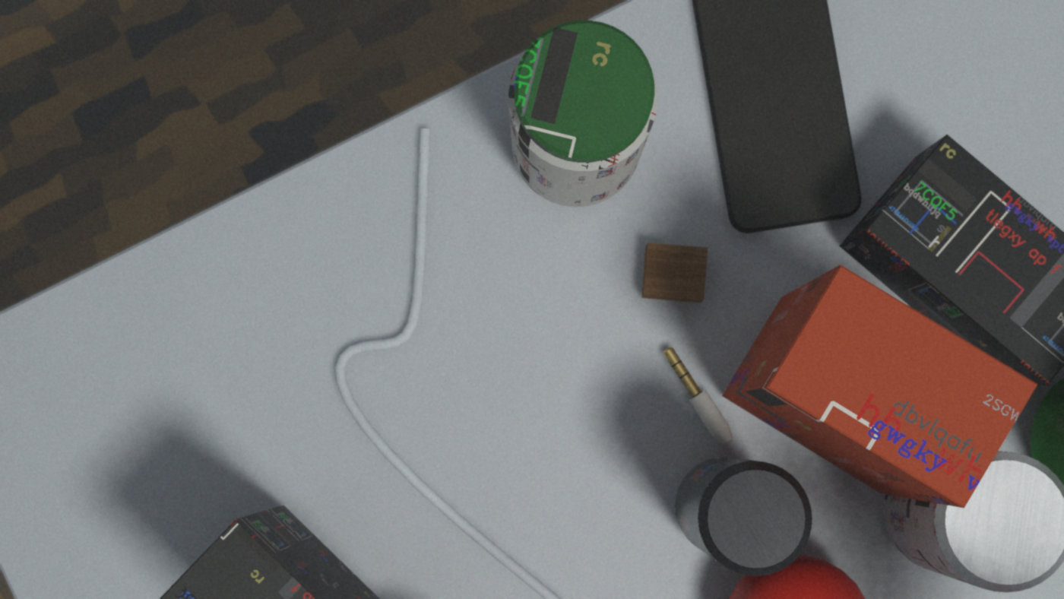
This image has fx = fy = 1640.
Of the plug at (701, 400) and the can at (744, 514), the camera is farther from the plug.
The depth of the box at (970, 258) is 828mm.
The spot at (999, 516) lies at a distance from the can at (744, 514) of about 122mm.
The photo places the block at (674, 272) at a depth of 883mm.
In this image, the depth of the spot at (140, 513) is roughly 891mm.
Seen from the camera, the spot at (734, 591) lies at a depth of 854mm.
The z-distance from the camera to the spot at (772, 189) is 896mm.
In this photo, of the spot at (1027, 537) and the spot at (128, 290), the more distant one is the spot at (128, 290).
